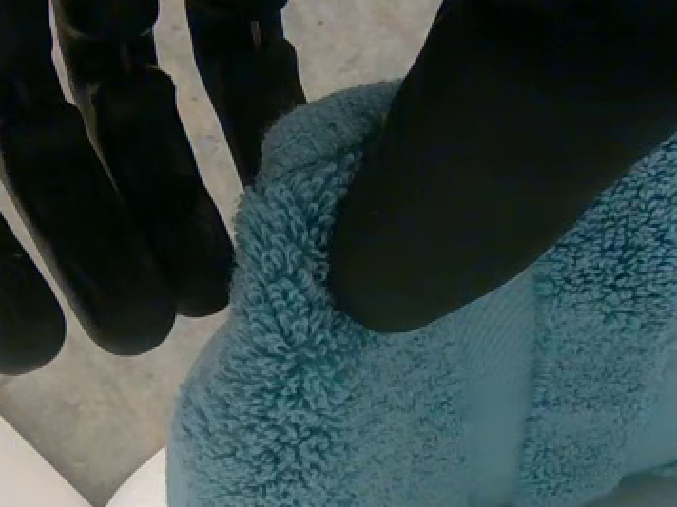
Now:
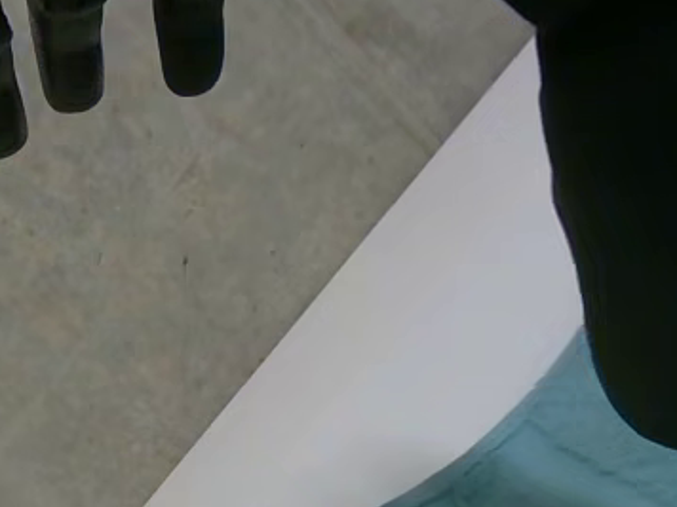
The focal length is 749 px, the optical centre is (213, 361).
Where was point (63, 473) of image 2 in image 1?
[184, 329]
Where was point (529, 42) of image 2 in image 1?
out of view
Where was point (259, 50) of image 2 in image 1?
out of view
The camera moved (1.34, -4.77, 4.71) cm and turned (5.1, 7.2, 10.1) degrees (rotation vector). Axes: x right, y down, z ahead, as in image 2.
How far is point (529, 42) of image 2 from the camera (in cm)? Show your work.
Same point in image 1: out of view, so can't triangulate
Depth ~ 60.6 cm
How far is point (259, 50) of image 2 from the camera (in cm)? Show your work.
Same point in image 1: out of view, so can't triangulate
Depth ~ 56.8 cm
